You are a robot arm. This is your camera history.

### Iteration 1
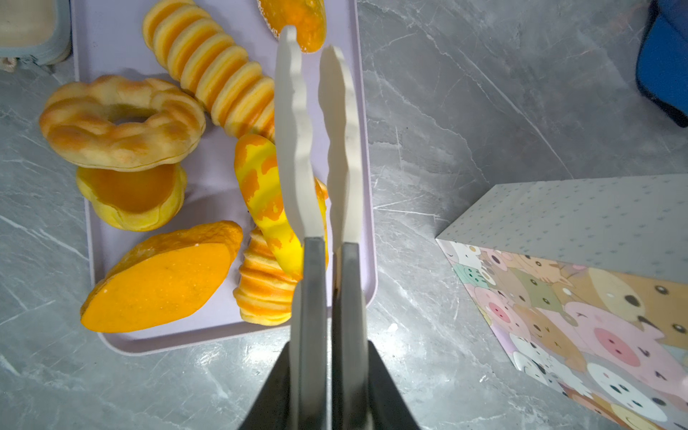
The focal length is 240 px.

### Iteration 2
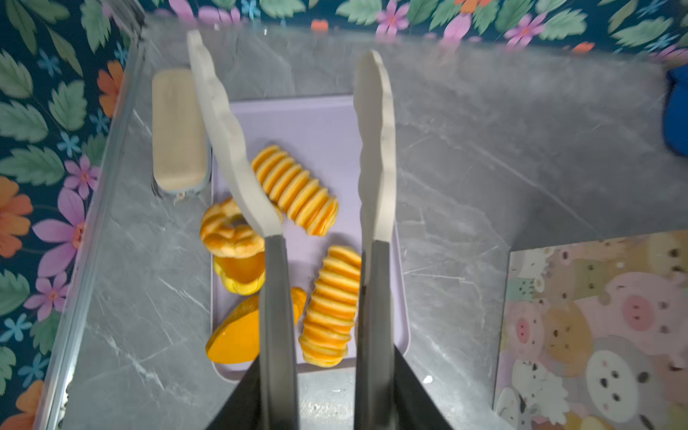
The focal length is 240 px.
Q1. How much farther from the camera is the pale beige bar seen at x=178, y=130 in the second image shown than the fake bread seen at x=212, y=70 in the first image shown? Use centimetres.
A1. 13.2 cm

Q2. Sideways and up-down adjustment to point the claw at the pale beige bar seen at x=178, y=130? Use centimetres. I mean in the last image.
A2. Left: 20.9 cm, up: 3.9 cm

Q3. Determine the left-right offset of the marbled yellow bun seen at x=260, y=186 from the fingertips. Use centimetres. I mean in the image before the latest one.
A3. Left: 5.1 cm

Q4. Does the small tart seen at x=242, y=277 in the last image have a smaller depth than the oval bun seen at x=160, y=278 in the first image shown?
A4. No

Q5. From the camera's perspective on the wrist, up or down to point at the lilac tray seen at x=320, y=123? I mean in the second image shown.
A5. Up

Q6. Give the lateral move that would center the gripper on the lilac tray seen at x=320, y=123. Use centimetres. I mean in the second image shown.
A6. Left: 1.1 cm

